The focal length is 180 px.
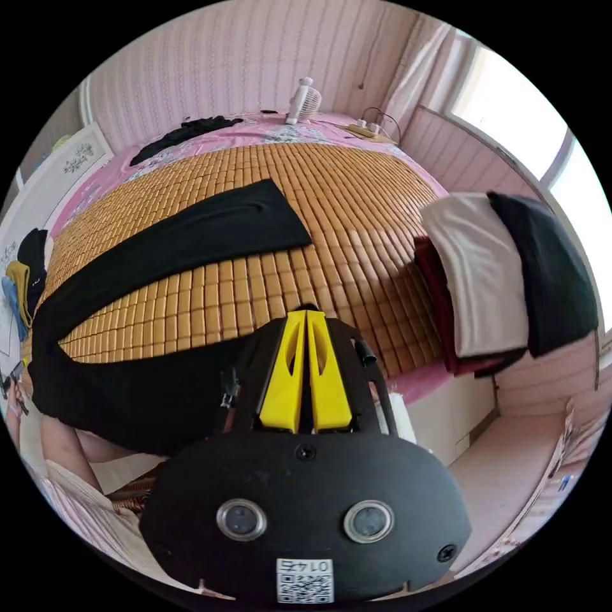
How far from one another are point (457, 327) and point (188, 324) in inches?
14.63

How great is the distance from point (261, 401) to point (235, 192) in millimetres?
469

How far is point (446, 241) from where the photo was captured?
17.7 cm

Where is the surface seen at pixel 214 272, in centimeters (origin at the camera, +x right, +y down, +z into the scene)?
(-15.8, -6.8, 27.5)

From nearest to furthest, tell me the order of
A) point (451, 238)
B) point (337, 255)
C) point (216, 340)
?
point (451, 238)
point (216, 340)
point (337, 255)

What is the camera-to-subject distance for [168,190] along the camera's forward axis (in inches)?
14.37

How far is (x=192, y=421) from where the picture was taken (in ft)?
0.62

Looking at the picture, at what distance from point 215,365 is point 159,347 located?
0.11 meters

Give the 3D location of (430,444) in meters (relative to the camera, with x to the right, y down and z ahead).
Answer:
(0.662, 0.706, 0.667)

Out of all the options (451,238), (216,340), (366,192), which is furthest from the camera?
(366,192)

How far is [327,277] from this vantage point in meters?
0.29

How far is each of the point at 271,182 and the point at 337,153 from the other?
0.37 m

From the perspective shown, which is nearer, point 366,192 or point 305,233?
point 305,233

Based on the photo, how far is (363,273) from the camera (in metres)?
0.31

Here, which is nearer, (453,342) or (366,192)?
(453,342)

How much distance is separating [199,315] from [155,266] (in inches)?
6.27

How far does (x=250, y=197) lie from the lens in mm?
355

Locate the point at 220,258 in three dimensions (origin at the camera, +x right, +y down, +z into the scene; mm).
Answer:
(-152, -94, 282)

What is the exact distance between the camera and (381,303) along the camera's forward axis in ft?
0.95

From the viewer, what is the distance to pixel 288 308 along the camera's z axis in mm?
266

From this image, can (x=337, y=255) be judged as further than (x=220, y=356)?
Yes

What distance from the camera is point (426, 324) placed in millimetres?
282

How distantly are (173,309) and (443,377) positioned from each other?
491mm
